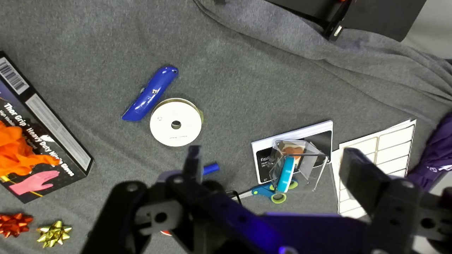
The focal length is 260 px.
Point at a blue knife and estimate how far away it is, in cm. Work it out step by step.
Position in the image: (150, 93)
Opposite edges: (130, 121), (172, 66)
Size in pixels = √((172 − 130)² + (121 − 66)²) = 69 px
True size ≈ 13.6 cm
Distance = focal length × true size ÷ size in pixels = 260 × 13.6 ÷ 69 = 51.2 cm
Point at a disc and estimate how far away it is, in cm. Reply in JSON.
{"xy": [166, 129], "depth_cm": 52.0}
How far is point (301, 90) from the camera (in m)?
0.564
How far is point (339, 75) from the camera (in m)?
0.564
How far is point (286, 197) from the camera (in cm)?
72.1
